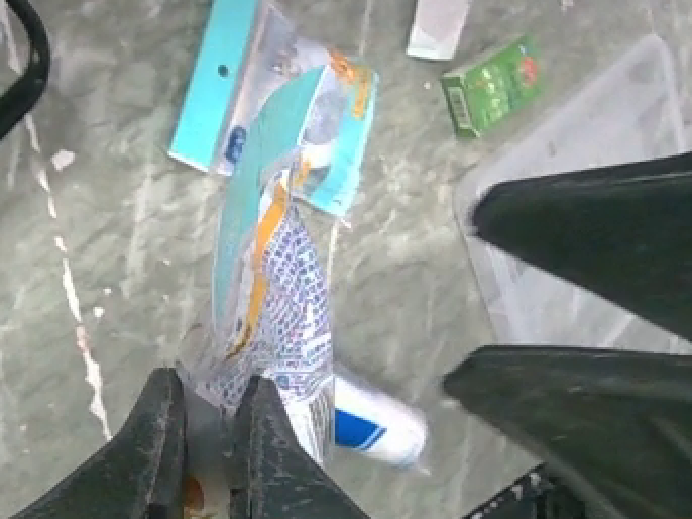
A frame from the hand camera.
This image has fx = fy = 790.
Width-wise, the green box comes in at 3.3 cm.
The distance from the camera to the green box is 40.2 cm.
